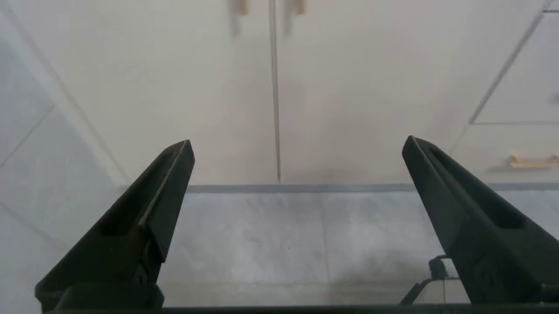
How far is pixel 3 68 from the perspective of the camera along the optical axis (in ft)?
1.453

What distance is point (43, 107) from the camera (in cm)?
51.2

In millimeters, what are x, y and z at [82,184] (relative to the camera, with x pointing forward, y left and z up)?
(610, 427, -54)

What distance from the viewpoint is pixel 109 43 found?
17.57 inches

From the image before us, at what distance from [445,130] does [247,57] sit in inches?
16.76

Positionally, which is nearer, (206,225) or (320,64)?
(320,64)

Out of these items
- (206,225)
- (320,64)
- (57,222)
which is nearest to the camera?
(320,64)

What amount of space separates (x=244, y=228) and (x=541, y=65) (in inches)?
27.52

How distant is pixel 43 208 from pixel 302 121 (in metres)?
0.518

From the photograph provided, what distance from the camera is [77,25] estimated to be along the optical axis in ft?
1.399

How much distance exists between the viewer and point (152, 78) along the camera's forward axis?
494mm

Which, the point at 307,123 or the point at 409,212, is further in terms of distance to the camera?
the point at 409,212

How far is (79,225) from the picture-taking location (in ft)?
1.995

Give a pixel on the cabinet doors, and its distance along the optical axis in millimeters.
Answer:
(279, 78), 490 millimeters

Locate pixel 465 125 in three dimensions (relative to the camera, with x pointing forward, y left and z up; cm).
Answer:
(56.5, -38.1, 7.0)

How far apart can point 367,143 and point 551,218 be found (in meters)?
0.635

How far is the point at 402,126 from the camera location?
22.47 inches

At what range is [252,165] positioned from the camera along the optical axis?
67.1cm
